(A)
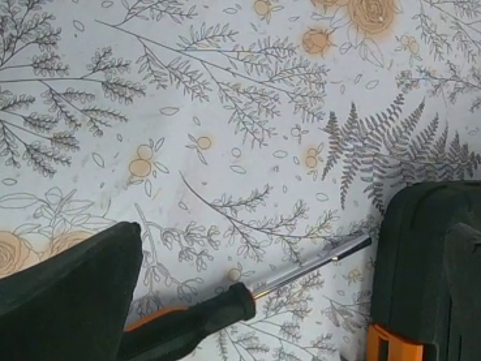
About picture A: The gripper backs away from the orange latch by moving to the left.
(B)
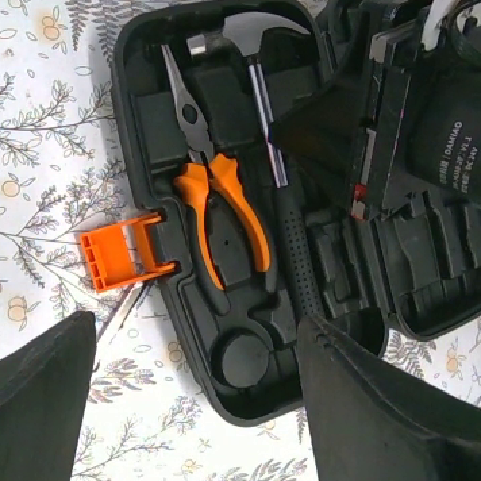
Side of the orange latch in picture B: left.
